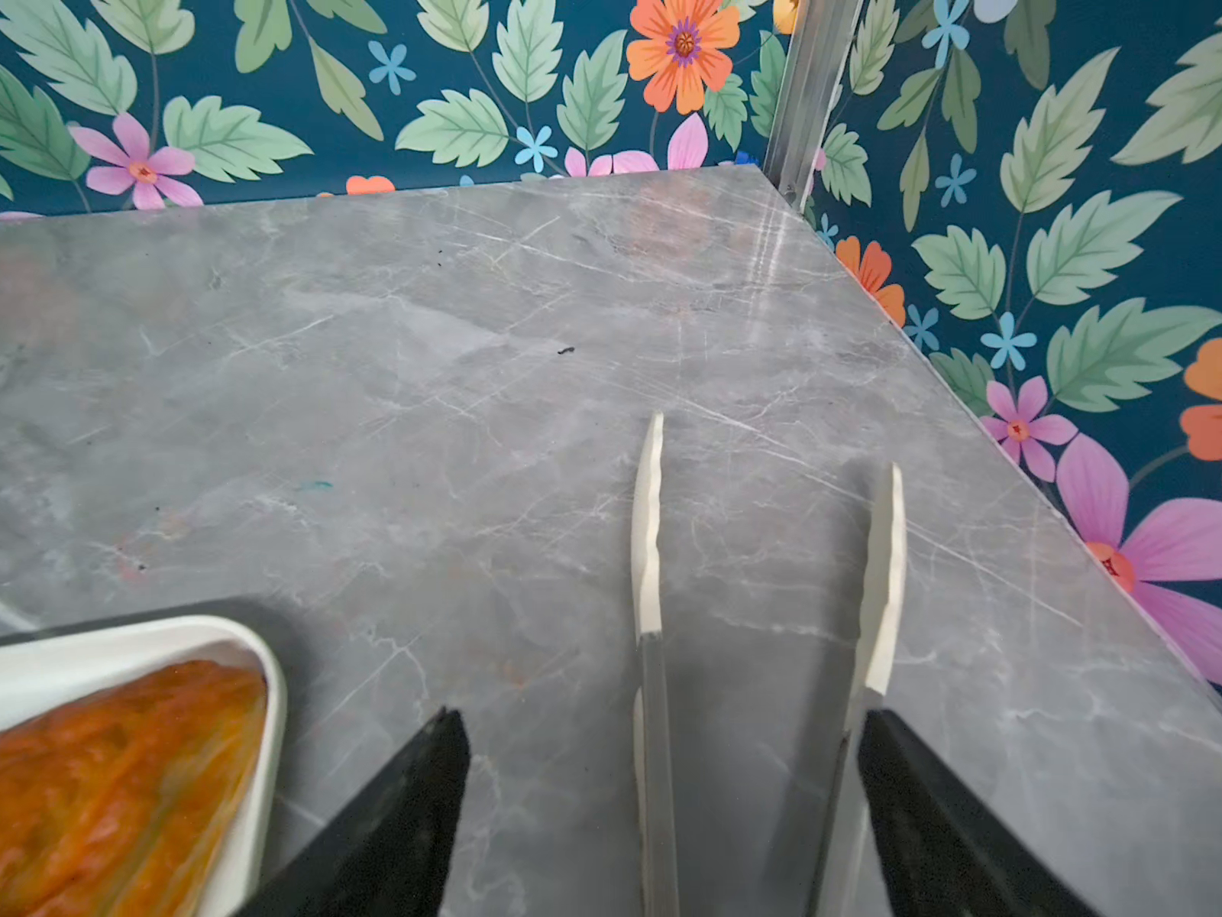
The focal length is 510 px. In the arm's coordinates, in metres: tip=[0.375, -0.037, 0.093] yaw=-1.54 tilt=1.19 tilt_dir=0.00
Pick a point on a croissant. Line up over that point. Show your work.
Croissant: pixel (74, 816)
Spot straight below the gripper: (642, 809)
Gap right in the picture ≈ -0.131 m
Gap up in the picture ≈ -0.005 m
Picture right, in the arm's axes = (cos(yaw), sin(yaw)) = (cos(-1.54), sin(-1.54)) = (0.031, -1.000)
Picture up, in the arm's axes = (-sin(yaw), cos(yaw)) = (1.000, 0.031)
Move = gap right × picture right + gap up × picture up = -0.131 × (0.031, -1.000) + (-0.005) × (1.000, 0.031) = (-0.009, 0.131) m
New position = tip + move = (0.375, -0.037) + (-0.009, 0.131) = (0.366, 0.094) m
Distance to move = √((-0.009)² + 0.131²) = 0.131 m
Lined up before the move (within 0.02 m)? 0.131 ≥ 0.02, so no
